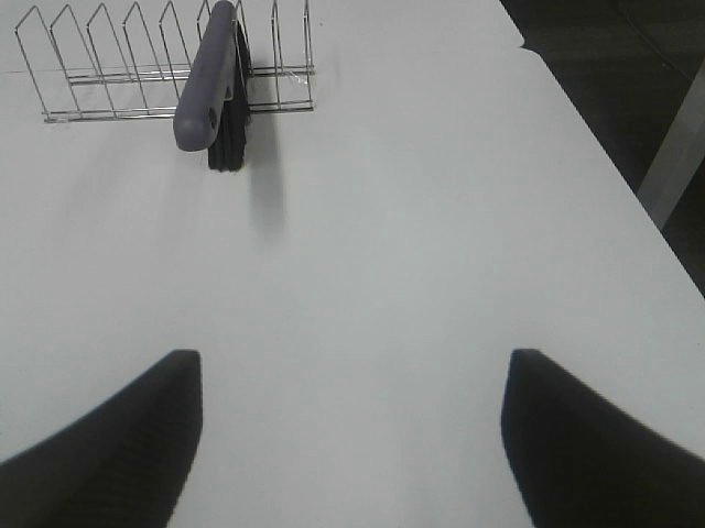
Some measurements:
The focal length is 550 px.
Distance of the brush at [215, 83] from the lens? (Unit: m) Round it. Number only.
0.45
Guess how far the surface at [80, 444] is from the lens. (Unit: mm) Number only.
79
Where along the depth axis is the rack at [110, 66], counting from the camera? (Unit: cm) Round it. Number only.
70
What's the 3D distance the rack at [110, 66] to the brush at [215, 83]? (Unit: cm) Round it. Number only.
33
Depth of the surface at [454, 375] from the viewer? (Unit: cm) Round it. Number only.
39
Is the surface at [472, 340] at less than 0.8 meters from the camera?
Yes
